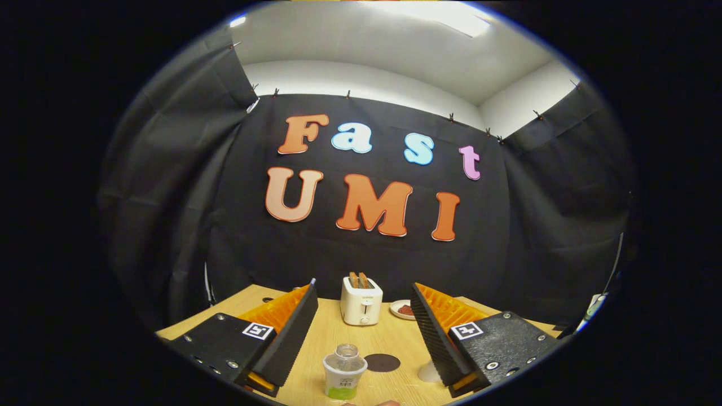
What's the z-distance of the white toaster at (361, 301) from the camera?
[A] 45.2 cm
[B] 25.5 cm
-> [A]
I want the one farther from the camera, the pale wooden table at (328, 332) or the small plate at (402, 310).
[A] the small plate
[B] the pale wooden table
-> [A]
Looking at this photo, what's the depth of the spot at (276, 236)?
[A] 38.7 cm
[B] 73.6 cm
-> [B]
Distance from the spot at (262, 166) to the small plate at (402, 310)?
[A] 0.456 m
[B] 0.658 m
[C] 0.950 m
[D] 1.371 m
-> [C]
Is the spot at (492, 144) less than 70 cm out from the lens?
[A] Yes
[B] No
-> [B]
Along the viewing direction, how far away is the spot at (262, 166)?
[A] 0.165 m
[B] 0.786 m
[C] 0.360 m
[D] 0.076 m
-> [B]
